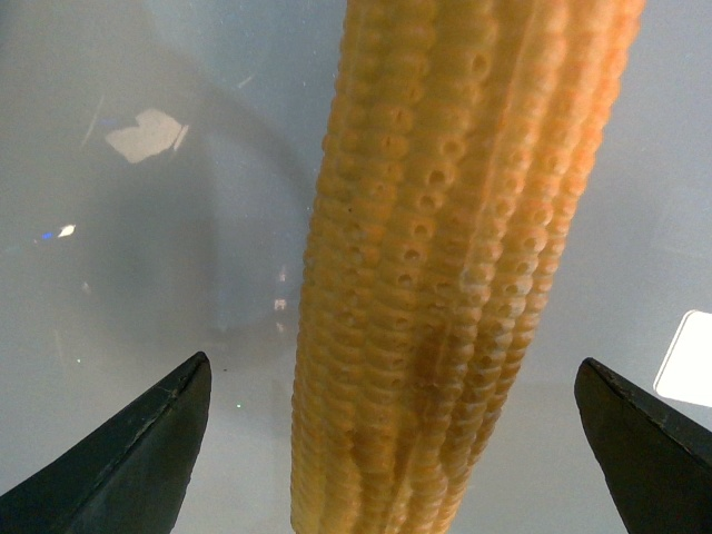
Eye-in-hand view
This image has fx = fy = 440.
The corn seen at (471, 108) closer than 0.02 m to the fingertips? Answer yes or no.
no
